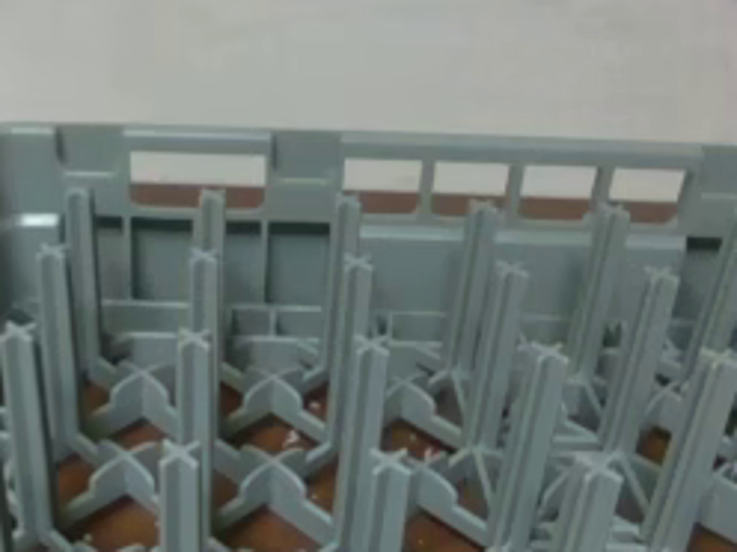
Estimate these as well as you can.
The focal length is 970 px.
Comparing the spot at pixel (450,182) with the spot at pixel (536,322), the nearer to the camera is the spot at pixel (536,322).
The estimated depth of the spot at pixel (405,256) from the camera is 447 mm.
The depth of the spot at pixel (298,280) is 442 mm.
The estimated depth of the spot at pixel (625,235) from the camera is 425 mm.
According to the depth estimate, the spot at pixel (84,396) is 394 mm from the camera.
